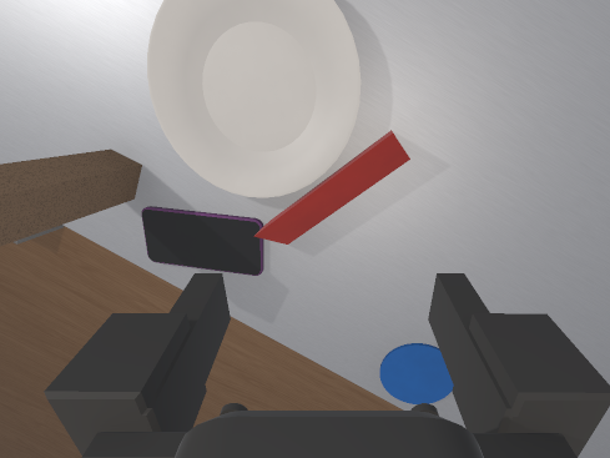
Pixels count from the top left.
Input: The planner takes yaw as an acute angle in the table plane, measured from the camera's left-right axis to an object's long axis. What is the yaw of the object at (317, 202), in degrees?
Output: 39 degrees
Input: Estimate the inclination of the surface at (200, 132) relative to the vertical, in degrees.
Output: 62 degrees
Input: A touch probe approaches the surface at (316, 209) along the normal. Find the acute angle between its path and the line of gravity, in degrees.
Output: 55 degrees
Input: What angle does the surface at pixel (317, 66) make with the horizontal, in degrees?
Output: 21 degrees
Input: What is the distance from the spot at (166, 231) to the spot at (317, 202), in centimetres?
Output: 18.7 centimeters
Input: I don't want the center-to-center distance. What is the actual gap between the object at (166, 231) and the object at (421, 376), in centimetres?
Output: 18.2 centimeters
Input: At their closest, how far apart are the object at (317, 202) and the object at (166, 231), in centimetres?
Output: 0.7 centimeters
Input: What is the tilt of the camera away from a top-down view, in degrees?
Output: 23 degrees
